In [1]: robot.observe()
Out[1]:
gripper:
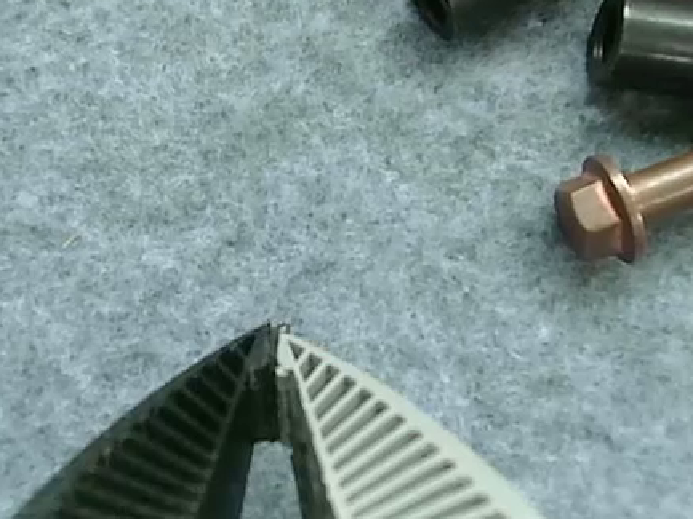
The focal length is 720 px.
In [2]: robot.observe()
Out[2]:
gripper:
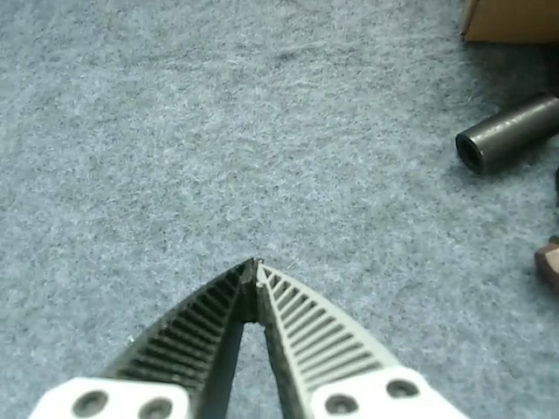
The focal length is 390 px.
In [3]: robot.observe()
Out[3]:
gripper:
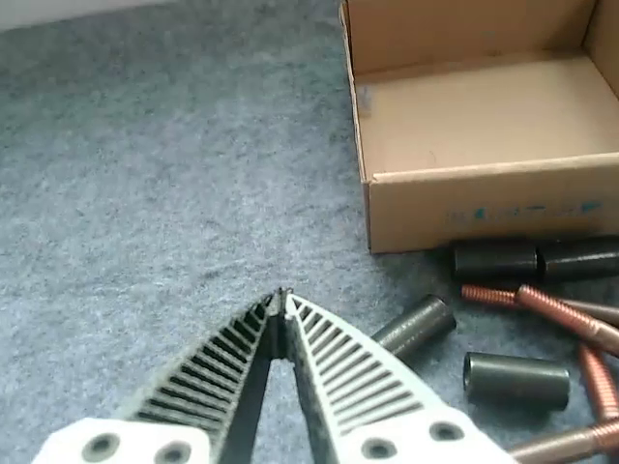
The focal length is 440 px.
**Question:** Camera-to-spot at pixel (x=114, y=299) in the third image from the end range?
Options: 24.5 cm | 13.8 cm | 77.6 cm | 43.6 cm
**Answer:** 13.8 cm

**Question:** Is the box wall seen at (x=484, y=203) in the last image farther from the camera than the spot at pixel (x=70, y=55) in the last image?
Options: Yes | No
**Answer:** No

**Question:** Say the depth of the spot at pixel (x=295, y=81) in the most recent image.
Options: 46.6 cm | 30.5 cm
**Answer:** 30.5 cm

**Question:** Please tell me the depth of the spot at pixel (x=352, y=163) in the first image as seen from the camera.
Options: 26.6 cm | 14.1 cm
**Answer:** 14.1 cm

